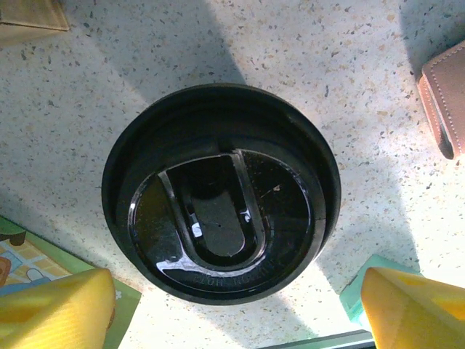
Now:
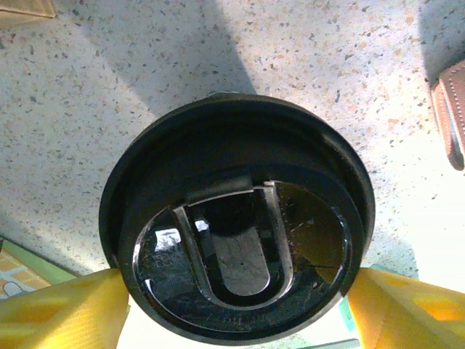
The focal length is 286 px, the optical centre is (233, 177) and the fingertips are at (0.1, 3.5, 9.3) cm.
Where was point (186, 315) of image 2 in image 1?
[175, 275]
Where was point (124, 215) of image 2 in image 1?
[122, 184]
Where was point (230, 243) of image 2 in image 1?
[208, 206]
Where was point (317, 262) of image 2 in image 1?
[287, 226]
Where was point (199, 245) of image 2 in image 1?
[181, 209]
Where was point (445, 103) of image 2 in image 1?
[429, 94]
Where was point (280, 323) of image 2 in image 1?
[259, 284]
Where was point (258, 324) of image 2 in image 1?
[239, 285]
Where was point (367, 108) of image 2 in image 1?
[355, 102]
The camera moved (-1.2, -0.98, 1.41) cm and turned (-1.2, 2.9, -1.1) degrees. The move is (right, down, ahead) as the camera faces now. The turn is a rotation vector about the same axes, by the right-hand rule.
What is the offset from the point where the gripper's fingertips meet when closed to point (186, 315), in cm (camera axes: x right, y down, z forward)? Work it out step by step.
In image 1: (175, 275)
Lens distortion: small
Without the rotation = (175, 275) rotated by (1.2, -2.9, 1.1) degrees = (158, 268)
Shift in y = 268 - 315 = -47 px
Pixels from centre = 268 - 177 = 91 px
Depth = (focal length * move down - pixels from centre * move ahead) / shift = (286 * (-0.98) - 91 * 1.41) / (-47) = (-280.28 - 128.31) / (-47) = -408.59 / (-47) = 8.7 cm
Right of the camera = (x - centre x) * depth / focal length = (186 - 233) * 8.7 / 286 = -1.4 cm
Down from the camera = (y - centre y) * depth / focal length = (315 - 177) * 8.7 / 286 = 4.2 cm
From the fingertips = (right, down, depth) - fingertips = (-1.4, 4.2, 8.7) - (0.1, 3.5, 9.3) = (-1.5, 0.7, -0.6) cm
If I closed now, would that point be between the fingertips? yes
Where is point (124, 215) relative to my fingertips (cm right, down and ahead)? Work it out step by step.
In image 1: (122, 184)
Lens distortion: small
Without the rotation = (122, 184) rotated by (1.2, -2.9, 1.1) degrees = (105, 176)
Shift in y = 176 - 215 = -39 px
Pixels from centre = 176 - 177 = -1 px
Depth = (focal length * move down - pixels from centre * move ahead) / shift = (286 * (-0.98) - (-1) * 1.41) / (-39) = (-280.28 - (-1.41)) / (-39) = -278.87 / (-39) = 7.2 cm
Right of the camera = (x - centre x) * depth / focal length = (124 - 233) * 7.2 / 286 = -2.7 cm
Down from the camera = (y - centre y) * depth / focal length = (215 - 177) * 7.2 / 286 = 1.0 cm
From the fingertips = (right, down, depth) - fingertips = (-2.7, 1.0, 7.2) - (0.1, 3.5, 9.3) = (-2.8, -2.5, -2.1) cm
If I closed now, would that point be between the fingertips? no
